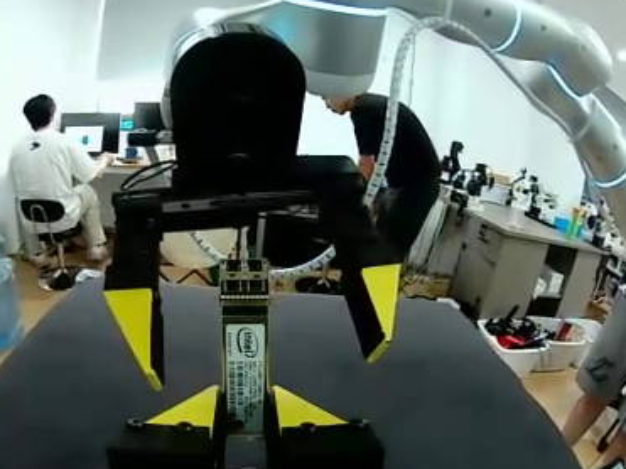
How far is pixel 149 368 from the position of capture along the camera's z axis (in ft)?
0.361

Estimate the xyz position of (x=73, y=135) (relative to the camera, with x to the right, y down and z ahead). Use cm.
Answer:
(-186.4, -83.6, 228.7)

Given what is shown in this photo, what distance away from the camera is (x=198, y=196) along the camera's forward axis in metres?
0.177

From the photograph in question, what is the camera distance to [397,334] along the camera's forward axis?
0.516m

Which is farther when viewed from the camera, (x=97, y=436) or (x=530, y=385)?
(x=530, y=385)

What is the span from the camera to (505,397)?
39.3cm

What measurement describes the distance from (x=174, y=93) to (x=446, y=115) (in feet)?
10.344

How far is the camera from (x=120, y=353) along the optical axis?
36.4cm

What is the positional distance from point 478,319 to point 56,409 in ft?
6.517

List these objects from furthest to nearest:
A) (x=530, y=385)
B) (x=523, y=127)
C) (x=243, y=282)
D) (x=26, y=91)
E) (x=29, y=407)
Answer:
(x=523, y=127) > (x=26, y=91) > (x=530, y=385) > (x=29, y=407) > (x=243, y=282)

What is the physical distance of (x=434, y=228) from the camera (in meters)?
2.496

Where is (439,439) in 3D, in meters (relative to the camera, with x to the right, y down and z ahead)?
(0.147, 0.213, 0.320)

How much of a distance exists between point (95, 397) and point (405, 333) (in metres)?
0.437

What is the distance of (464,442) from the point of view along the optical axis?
0.316 metres

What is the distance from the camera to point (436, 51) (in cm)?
271.9

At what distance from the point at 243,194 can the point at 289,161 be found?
32mm

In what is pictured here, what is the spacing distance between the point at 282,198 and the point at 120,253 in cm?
8.7

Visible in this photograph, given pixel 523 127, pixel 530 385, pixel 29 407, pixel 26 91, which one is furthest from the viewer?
pixel 523 127

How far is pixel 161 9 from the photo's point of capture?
237.2 cm

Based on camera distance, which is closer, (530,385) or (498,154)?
(530,385)

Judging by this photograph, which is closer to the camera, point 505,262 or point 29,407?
point 29,407

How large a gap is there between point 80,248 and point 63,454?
2.658 metres

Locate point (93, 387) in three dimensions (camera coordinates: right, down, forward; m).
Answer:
(-0.228, 0.164, 0.299)
